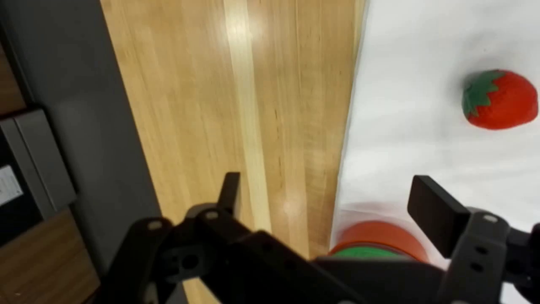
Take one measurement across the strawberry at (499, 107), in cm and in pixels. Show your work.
Actual size ~ 4.5 cm
Edges: (499, 69), (499, 129)
Apparent size = 129 - 69 = 60 px
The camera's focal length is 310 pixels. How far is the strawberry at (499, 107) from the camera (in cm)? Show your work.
Distance = focal length * actual size / apparent size = 310 * 4.5 / 60 = 23.2 cm
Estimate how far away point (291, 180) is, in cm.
38.4
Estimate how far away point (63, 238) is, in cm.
244.7
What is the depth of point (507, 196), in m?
0.286
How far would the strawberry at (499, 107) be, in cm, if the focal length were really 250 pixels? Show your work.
Distance = focal length * actual size / apparent size = 250 * 4.5 / 60 = 18.8 cm
